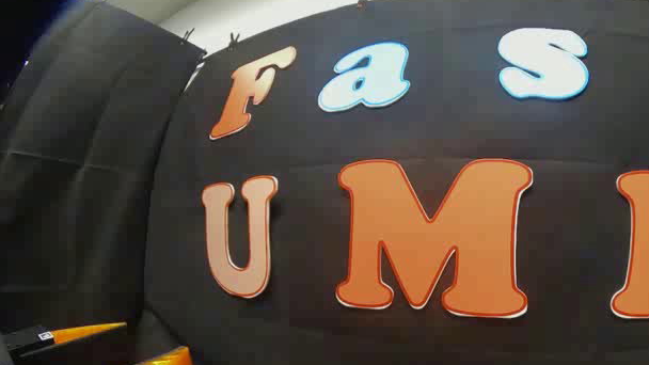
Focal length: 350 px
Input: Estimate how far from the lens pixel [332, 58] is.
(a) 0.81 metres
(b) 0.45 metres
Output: (a) 0.81 metres
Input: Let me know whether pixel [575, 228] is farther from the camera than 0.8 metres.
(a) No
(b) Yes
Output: (a) No
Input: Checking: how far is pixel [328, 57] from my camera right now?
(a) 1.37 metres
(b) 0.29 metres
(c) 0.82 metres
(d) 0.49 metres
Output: (c) 0.82 metres
